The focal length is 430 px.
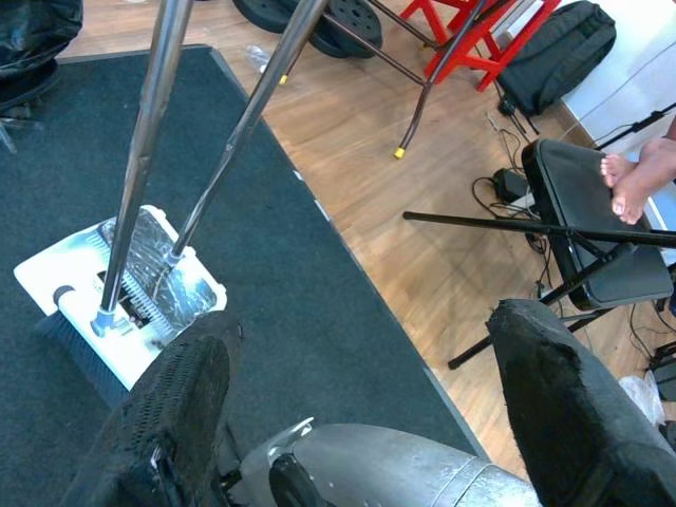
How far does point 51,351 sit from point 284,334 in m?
0.380

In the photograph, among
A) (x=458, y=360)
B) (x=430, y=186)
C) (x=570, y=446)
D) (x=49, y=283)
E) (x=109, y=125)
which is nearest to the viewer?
(x=570, y=446)

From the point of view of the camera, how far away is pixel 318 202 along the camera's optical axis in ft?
3.290

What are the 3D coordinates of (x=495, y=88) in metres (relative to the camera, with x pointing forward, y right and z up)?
(1.711, 0.613, 0.658)

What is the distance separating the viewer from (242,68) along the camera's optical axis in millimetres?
1031

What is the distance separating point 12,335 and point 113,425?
704mm

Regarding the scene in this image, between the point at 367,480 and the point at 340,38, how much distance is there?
1.142 meters

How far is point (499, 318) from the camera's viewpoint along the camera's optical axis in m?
0.101

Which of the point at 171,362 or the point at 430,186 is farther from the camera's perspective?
the point at 430,186

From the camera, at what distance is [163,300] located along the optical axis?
67.5 cm

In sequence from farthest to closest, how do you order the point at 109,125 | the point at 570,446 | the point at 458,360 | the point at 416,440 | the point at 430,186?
the point at 430,186 > the point at 458,360 > the point at 109,125 > the point at 416,440 > the point at 570,446

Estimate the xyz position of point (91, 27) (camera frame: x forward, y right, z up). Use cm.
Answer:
(86.6, -51.3, 45.7)

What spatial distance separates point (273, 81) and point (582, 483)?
438 millimetres

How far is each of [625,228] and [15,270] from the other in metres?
1.180

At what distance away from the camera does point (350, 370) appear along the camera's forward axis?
883mm

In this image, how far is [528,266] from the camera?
1.359m

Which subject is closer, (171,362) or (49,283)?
(171,362)

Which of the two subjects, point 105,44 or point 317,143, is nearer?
point 105,44

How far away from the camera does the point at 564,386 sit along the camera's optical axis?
0.074m

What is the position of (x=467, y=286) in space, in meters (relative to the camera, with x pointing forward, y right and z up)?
(1.173, 0.341, -0.095)

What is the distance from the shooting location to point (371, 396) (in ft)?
2.910

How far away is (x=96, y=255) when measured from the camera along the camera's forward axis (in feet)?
2.303

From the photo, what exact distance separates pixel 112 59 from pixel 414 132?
0.754 m
